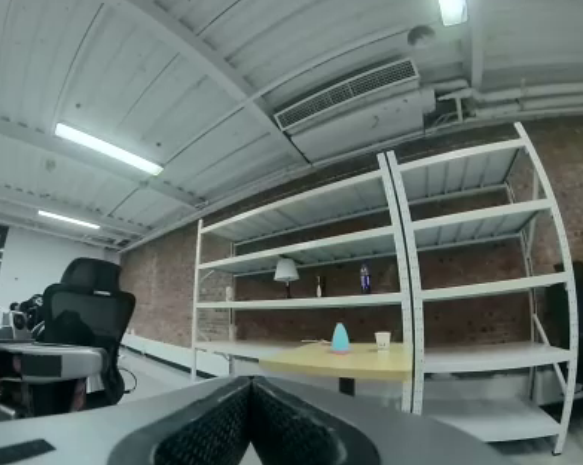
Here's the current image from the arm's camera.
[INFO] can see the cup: Y
